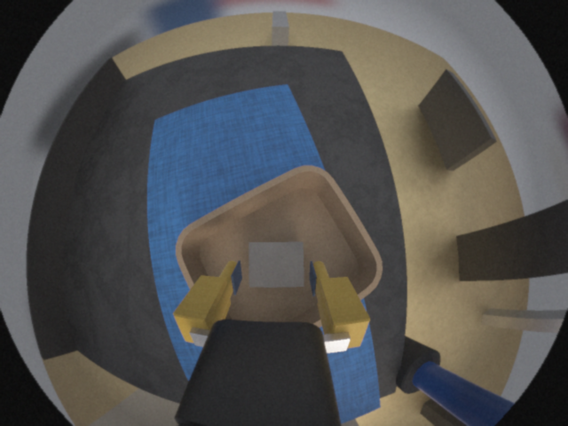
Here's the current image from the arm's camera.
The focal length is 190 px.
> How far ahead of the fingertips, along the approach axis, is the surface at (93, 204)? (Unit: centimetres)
Approximately 7 centimetres.
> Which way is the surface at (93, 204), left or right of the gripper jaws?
Easy: left.
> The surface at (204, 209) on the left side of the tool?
yep
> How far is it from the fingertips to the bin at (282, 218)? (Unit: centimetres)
Estimated at 8 centimetres.
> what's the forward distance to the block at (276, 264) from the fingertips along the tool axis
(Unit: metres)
I'd say 0.02 metres.
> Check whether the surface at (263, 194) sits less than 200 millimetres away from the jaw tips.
yep
